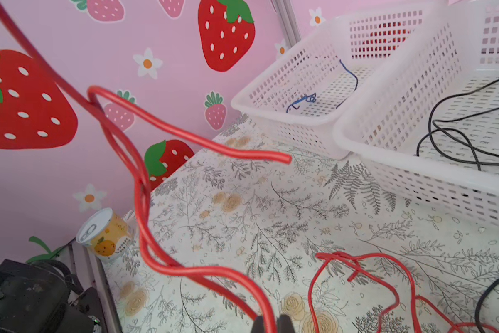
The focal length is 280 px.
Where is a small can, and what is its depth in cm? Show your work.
Location: (105, 234)
Endpoints: (88, 219), (121, 252)
Apparent size = √((121 − 88)² + (252 − 219)²) = 47 px
Real size ≈ 8.7 cm
Distance from the camera = focal length × real size ÷ apparent size = 280 × 8.7 ÷ 47 = 51.8 cm
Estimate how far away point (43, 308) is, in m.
0.315
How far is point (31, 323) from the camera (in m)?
0.303
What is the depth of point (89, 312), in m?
0.432
